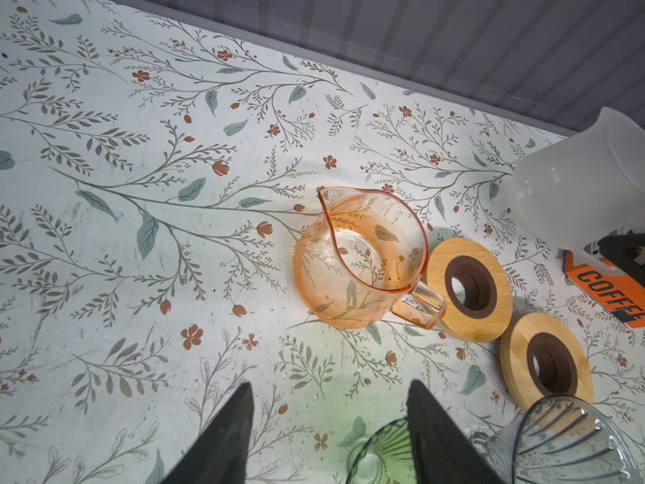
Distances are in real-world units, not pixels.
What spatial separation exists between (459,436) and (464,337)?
0.21 metres

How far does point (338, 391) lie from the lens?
0.23 metres

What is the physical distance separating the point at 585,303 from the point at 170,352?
1.533 ft

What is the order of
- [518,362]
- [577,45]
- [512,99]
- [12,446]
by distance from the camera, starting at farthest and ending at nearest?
[512,99], [577,45], [518,362], [12,446]

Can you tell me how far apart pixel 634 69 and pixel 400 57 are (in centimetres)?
35.1

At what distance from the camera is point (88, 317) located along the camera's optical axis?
8.22 inches

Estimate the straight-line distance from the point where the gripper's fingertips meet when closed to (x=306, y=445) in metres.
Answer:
0.16

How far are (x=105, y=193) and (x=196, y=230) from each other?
0.08 meters

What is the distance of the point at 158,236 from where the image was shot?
24.0 cm

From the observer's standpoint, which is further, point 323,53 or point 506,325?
point 323,53

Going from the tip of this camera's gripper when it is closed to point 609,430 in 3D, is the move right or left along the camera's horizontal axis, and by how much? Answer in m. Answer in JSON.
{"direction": "right", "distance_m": 0.204}

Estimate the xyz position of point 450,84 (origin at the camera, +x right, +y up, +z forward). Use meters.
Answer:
(0.206, 0.236, 0.431)

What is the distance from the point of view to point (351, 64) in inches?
15.44

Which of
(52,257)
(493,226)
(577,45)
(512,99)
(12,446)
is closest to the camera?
(12,446)

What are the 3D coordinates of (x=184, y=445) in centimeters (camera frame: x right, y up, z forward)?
(-9.8, -13.5, 19.6)

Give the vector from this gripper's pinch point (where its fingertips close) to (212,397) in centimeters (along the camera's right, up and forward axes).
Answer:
(-8.6, -6.0, 11.6)

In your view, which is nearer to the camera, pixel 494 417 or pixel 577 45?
pixel 494 417

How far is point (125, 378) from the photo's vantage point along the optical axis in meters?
0.20

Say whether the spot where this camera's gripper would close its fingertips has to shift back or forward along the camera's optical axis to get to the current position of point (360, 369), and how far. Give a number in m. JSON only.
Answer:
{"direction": "forward", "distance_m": 0.149}

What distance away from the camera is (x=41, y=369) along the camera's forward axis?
0.632 feet

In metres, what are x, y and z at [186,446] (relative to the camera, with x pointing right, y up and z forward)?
(-0.097, -0.136, 0.197)

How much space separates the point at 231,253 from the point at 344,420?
16.6cm

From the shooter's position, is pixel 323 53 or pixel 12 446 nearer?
pixel 12 446

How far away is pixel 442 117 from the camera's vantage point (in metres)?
0.39

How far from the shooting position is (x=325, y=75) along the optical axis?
0.35m

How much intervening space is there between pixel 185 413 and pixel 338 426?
118mm

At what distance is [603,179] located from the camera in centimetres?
22.6
